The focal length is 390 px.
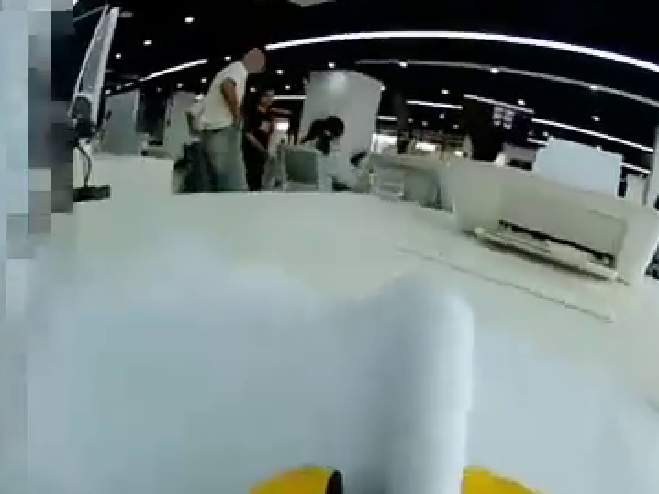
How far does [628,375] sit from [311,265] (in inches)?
11.18

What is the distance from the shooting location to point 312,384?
16.6 cm

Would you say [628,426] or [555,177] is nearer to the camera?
[628,426]

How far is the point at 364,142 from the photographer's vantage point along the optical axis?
6.445 m

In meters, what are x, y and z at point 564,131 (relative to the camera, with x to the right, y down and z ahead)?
(3.388, -1.857, 4.823)

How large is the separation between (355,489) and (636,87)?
555.0 centimetres

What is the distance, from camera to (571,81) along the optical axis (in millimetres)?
4041

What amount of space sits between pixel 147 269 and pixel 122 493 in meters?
0.222

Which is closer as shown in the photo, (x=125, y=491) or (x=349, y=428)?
(x=125, y=491)

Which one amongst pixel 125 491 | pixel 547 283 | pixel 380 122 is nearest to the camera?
pixel 125 491

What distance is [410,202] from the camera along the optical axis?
3.834 feet

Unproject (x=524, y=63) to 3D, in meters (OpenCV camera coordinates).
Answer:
(2.430, -2.541, 4.250)

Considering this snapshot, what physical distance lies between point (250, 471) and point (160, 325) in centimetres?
11.6

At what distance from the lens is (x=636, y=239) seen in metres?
0.509

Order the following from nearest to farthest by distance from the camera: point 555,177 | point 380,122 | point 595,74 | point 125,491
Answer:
point 125,491 → point 555,177 → point 595,74 → point 380,122

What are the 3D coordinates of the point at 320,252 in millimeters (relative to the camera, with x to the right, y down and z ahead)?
(-10, 6, 410)

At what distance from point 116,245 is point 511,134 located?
10.432 feet

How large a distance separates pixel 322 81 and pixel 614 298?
638.6 cm

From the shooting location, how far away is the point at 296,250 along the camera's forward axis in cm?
40.2

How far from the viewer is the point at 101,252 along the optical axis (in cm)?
31.8

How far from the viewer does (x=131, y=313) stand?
20.9 centimetres

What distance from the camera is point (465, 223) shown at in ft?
2.478

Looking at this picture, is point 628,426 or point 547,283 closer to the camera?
point 628,426
